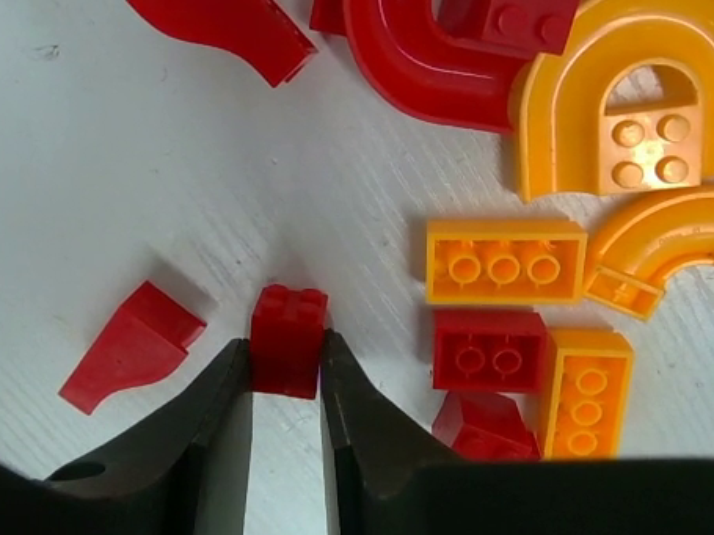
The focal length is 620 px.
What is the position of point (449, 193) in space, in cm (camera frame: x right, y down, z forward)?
(2.0, -1.6, 13.6)

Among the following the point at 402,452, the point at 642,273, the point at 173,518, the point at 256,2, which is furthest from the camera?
the point at 642,273

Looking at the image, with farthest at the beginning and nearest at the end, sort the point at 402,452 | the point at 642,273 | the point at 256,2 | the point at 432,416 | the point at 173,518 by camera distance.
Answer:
the point at 432,416 → the point at 642,273 → the point at 256,2 → the point at 402,452 → the point at 173,518

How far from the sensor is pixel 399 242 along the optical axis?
14.0 cm

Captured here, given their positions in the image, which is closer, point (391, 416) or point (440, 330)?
point (391, 416)

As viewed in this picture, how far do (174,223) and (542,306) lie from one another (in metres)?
0.086

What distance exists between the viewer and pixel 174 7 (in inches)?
4.43

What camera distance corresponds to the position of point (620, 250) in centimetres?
13.2

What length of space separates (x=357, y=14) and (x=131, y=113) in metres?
0.059

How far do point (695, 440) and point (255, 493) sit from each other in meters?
0.112

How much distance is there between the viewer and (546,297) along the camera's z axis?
0.434 ft

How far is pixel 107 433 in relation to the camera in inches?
6.54

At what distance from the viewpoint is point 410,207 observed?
13.7 centimetres

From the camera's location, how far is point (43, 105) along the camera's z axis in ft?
0.443

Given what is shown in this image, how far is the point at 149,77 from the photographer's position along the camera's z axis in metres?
0.131

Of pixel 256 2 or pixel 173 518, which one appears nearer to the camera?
pixel 173 518

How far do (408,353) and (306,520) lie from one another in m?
0.060

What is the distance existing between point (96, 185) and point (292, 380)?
6.4cm

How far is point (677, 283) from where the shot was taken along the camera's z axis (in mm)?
140

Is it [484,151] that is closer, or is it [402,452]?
[402,452]

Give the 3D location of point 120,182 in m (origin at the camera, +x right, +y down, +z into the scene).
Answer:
(-0.055, -0.020, 0.140)

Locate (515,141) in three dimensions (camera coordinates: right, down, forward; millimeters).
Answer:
(31, -25, 125)

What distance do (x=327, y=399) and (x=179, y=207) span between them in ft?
0.199
